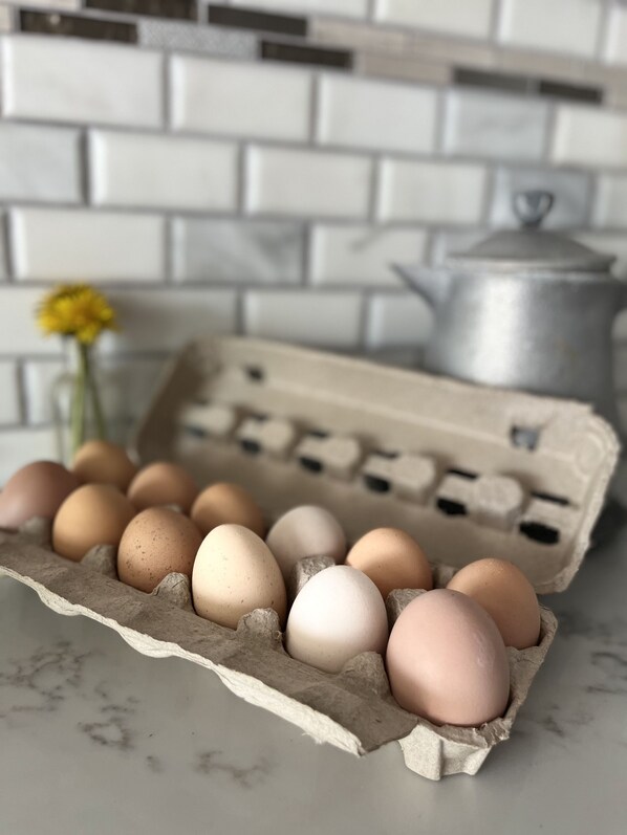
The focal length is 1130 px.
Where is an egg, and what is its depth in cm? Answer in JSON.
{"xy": [448, 660], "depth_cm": 45.2}
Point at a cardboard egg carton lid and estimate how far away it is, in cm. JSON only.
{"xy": [390, 451], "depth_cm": 62.5}
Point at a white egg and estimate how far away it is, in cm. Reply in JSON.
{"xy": [337, 619], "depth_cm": 48.0}
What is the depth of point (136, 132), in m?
0.671
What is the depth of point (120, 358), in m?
0.712
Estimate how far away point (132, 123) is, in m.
0.669
